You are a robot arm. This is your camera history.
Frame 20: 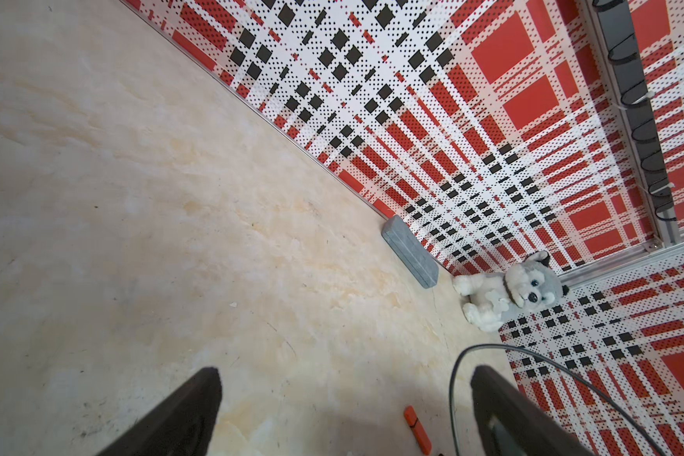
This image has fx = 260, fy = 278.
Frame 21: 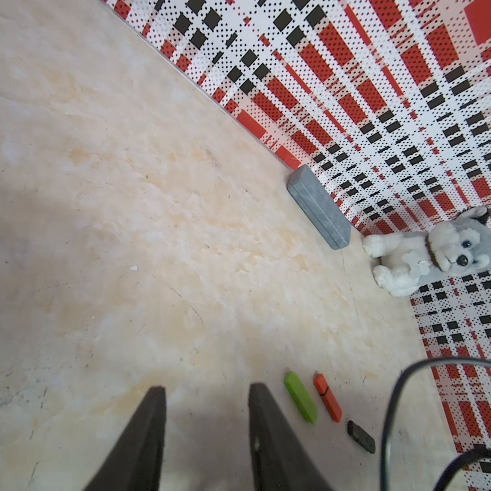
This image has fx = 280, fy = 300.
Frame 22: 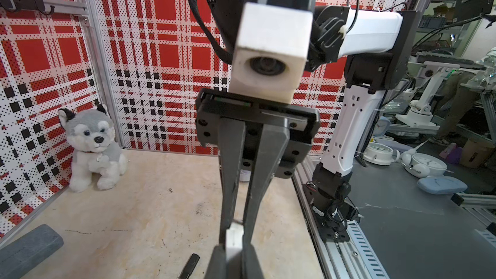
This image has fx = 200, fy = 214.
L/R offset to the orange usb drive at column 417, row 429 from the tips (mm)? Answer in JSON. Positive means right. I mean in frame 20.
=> {"right_mm": 101}
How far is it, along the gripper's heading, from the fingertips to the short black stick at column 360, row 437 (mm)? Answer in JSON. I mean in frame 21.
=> {"value_mm": 159}
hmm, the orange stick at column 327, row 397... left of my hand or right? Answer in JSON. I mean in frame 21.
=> {"value": "right"}
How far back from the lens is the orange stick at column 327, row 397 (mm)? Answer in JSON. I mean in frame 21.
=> {"value_mm": 359}
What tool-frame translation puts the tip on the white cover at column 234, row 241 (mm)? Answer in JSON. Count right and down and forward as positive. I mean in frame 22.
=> {"right_mm": 1, "down_mm": -6, "forward_mm": 2}
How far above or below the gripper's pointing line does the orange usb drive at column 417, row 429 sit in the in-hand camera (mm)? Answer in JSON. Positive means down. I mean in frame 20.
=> {"down_mm": 308}
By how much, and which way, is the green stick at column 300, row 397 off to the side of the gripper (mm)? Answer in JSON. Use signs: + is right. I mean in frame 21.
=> {"right_mm": 112}
